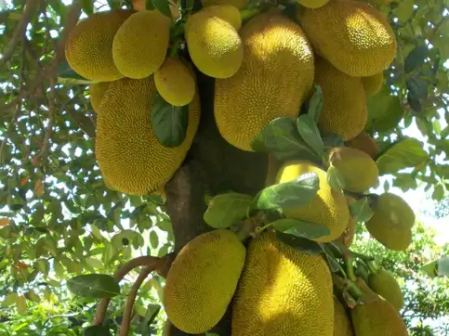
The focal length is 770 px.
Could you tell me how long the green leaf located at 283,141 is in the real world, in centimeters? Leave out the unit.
17
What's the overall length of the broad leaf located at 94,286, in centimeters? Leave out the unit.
14
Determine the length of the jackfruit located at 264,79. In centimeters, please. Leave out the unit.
35
